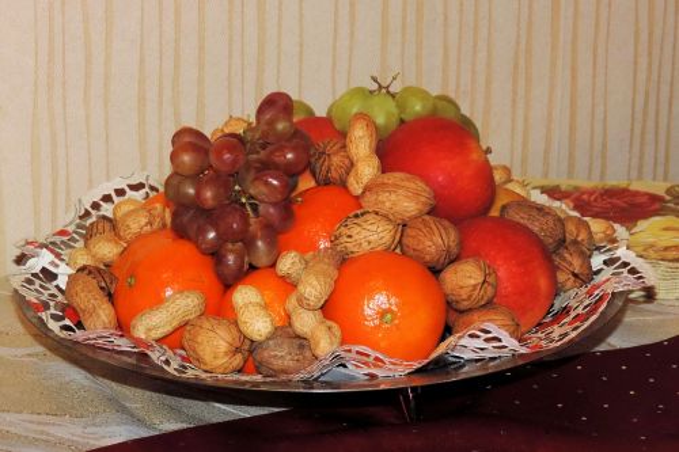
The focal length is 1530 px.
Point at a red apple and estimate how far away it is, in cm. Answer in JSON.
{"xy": [514, 265], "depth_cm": 84.7}
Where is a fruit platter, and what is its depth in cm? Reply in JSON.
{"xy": [326, 254], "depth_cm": 83.1}
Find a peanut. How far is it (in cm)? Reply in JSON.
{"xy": [167, 315], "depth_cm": 82.0}
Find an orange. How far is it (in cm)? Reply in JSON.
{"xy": [389, 304], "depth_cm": 79.7}
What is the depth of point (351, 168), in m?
0.898
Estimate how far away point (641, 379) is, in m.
0.853
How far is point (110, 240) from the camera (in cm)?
92.7
